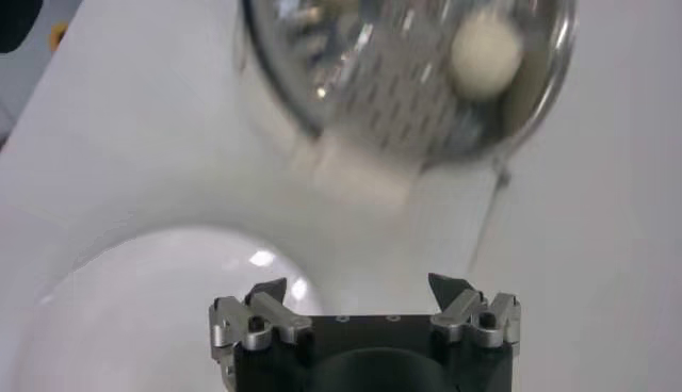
how far apart point x=74, y=243 and point x=454, y=113
(A) 16 inches (B) 28 inches
=> (A)
What's the z-distance of point x=465, y=262 from the camera?
(A) 11 inches (B) 5 inches (C) 22 inches
=> (C)
From where the camera is, is point x=534, y=190 the more distant one compared to point x=74, y=243?
(A) Yes (B) No
=> (A)
How far from point x=213, y=261 is point x=99, y=114?
(A) 15 inches (B) 4 inches (C) 8 inches (D) 29 inches
=> (C)
Please report the distance between the lens and point x=454, y=113.
(A) 14 inches (B) 7 inches (C) 3 inches
=> (A)
